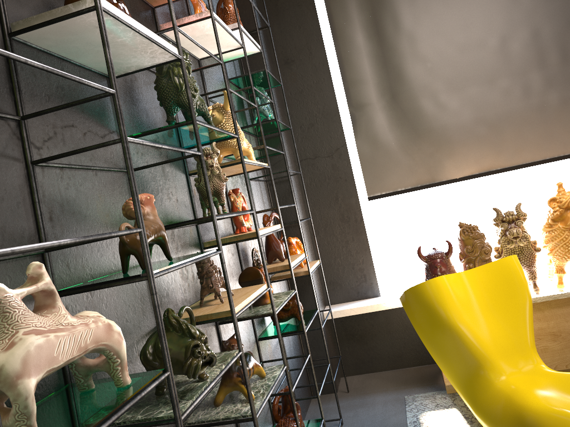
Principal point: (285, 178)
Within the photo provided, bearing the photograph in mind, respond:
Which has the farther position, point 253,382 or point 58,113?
point 253,382

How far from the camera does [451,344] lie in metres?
2.33

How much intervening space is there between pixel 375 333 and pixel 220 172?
96.9 inches

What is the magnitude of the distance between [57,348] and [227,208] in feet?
5.84

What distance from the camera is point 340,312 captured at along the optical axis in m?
3.67

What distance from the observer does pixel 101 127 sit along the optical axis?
160 centimetres

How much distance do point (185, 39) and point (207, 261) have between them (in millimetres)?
1166

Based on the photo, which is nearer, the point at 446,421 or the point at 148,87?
the point at 148,87

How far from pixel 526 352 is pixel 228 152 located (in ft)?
5.60

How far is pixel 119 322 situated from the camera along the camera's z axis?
57.4 inches

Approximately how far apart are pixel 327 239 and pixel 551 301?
5.22 ft

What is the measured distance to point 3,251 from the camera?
74cm

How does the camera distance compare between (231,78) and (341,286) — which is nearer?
(231,78)

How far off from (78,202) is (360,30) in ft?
9.89

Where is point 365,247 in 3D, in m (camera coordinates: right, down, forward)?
(0.63, 0.54, 3.83)

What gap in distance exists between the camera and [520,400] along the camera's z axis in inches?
80.5

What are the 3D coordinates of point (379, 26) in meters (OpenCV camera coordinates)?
(0.73, -1.18, 3.83)

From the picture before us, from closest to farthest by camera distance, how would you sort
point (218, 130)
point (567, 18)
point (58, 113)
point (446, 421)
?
point (58, 113)
point (218, 130)
point (446, 421)
point (567, 18)

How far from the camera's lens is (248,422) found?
2.27 meters

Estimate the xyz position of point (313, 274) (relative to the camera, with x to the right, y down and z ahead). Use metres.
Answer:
(0.21, 0.72, 3.68)

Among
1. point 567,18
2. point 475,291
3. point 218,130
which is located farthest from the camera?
point 567,18

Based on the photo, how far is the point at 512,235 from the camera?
2977mm

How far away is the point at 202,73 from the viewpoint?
2727mm
